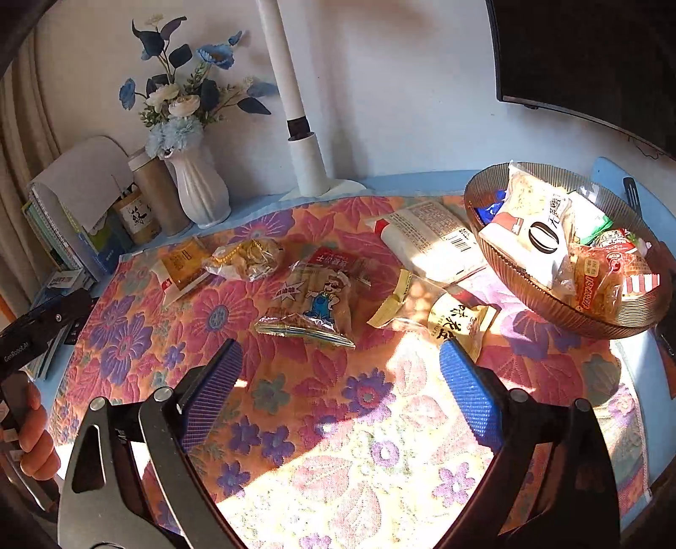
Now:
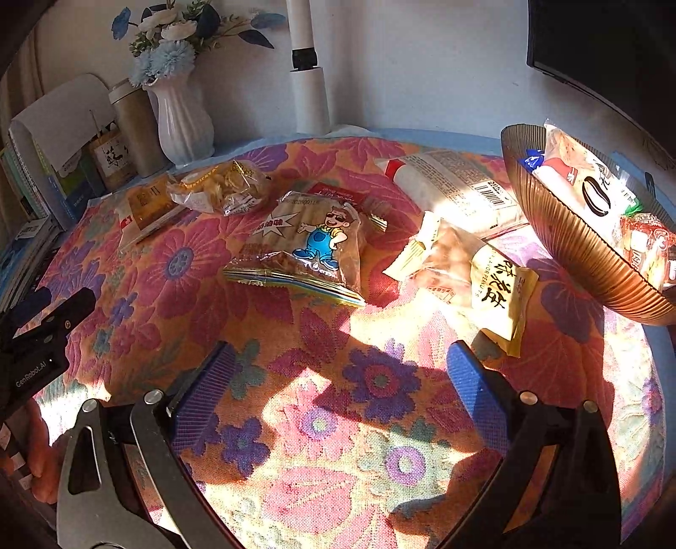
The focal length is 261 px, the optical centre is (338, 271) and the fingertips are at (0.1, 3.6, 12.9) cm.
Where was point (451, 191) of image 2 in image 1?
[425, 245]
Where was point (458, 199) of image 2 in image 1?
[430, 252]
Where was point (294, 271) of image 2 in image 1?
[305, 325]
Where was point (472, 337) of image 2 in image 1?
[436, 363]
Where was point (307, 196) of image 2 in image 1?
[311, 266]
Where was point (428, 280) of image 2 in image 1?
[399, 326]
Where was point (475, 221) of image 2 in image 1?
[443, 270]
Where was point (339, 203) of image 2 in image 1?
[334, 271]
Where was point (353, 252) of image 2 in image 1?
[345, 310]
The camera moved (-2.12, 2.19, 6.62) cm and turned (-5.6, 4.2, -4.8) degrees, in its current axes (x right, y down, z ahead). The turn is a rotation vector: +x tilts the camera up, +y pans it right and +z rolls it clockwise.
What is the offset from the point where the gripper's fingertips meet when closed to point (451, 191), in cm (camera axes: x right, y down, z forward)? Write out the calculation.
Match in image 1: (425, 245)
Lens distortion: too large to triangulate
Depth by eye ≈ 19.8 cm
Right of the camera ≈ 9.5 cm
Down from the camera ≈ -6.8 cm
From the fingertips = (right, down, depth) − fingertips = (9.5, -6.8, 19.8) − (0.1, 3.6, 12.9) = (9.4, -10.4, 6.9) cm
Between the fingers? no
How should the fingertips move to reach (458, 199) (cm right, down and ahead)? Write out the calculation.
Match in image 1: (430, 252)
Lens distortion: too large to triangulate
Depth by eye ≈ 19.2 cm
Right of the camera ≈ 9.8 cm
Down from the camera ≈ -5.9 cm
From the fingertips = (right, down, depth) − fingertips = (9.8, -5.9, 19.2) − (0.1, 3.6, 12.9) = (9.7, -9.5, 6.3) cm
Between the fingers? no
